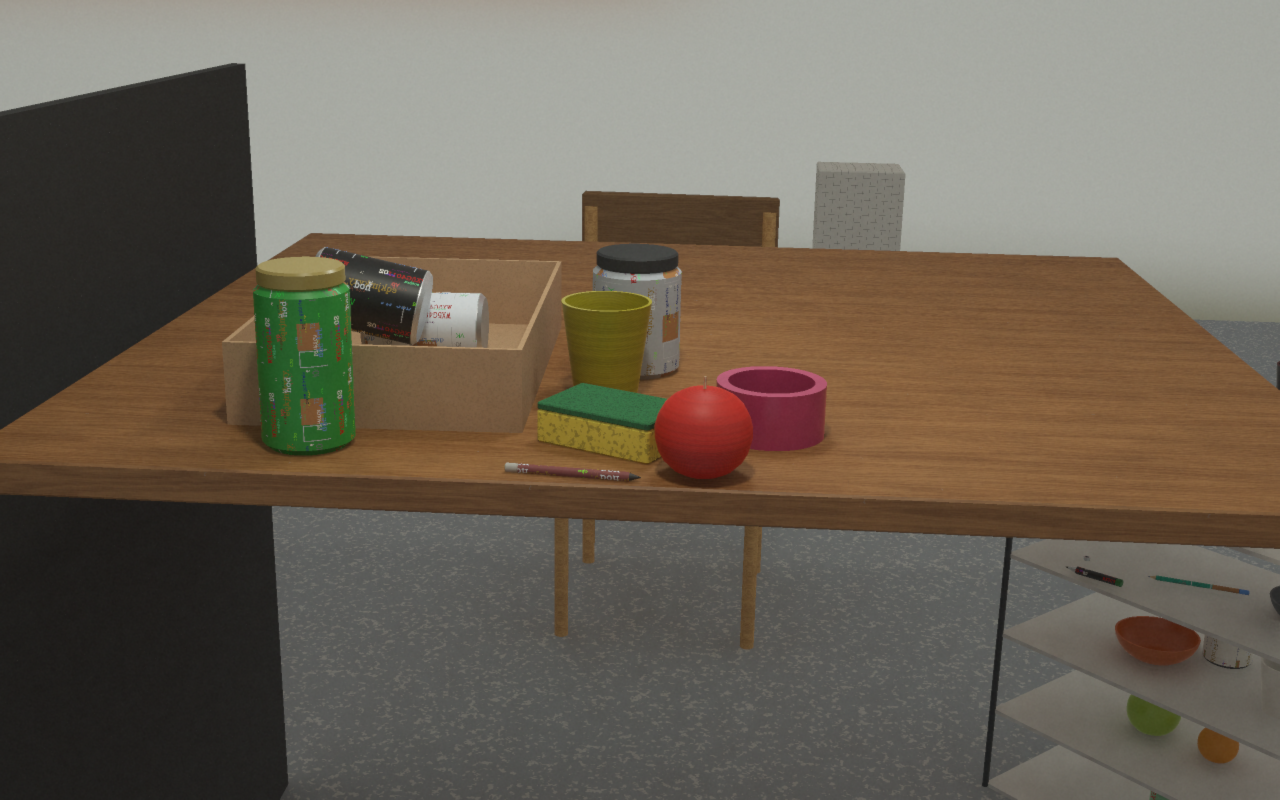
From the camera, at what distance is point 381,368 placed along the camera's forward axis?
126.6 cm

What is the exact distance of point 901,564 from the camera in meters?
3.378

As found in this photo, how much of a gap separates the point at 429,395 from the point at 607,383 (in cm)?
17.3

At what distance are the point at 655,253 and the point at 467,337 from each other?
206 mm

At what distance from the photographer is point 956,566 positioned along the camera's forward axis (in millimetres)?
3372

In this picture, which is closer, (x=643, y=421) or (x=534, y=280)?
(x=643, y=421)

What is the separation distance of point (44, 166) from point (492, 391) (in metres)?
0.589

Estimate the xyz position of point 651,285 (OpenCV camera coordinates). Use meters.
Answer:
(0.011, -0.110, 1.413)

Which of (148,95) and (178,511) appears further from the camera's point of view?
(178,511)

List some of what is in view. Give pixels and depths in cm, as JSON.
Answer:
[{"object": "jar", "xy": [304, 355], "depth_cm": 118.1}]

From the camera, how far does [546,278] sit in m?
1.621

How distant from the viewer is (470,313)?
1.462 m

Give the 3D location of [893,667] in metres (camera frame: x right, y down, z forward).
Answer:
(0.500, 0.527, 2.887)

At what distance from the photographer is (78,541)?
161.9 centimetres

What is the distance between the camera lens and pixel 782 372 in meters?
1.310

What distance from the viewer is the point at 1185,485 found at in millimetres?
1180

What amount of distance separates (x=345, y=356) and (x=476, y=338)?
26.9 cm

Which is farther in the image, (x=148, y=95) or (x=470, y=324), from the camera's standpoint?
(x=148, y=95)
